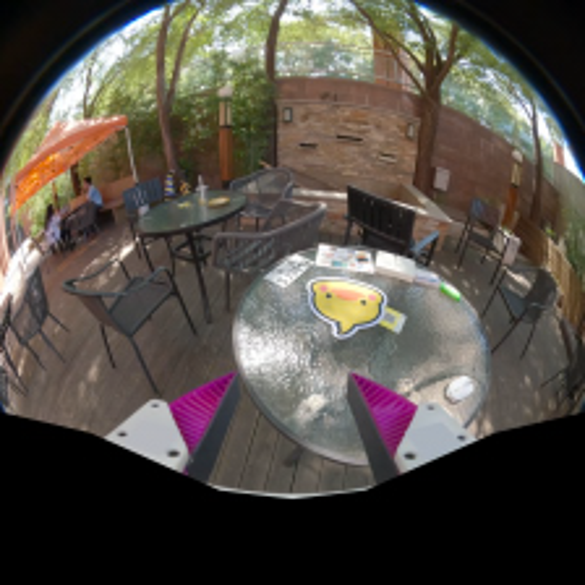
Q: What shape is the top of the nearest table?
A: The nearest table has a round top.
Q: Let me know the depth of pixel x=293, y=100. In m, please. Return JSON.
A: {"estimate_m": 3.01}
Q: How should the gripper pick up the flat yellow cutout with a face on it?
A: Grip it gently by an edge so that it doesn't bend or crease.
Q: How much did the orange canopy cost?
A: I can't tell the canopy's price from the photo.
Q: Out of pixel x=356, y=121 and the spot at x=351, y=306, which is closer in? Return JSON.
A: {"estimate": "spot at x=351, y=306"}
